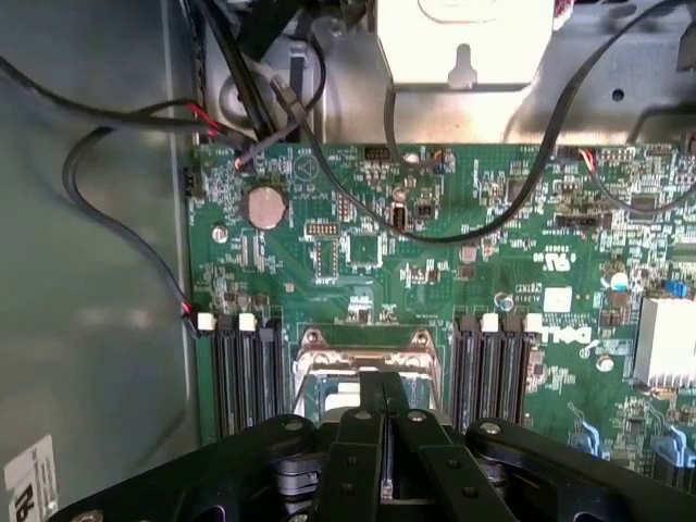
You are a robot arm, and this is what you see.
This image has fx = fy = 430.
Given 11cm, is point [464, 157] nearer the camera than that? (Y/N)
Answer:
N
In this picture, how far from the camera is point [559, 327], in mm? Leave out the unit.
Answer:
216
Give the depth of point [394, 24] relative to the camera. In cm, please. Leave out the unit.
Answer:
11.9
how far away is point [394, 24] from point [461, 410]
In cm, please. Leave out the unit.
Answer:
18.4
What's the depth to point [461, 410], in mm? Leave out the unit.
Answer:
224
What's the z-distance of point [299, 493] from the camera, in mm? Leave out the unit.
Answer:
100
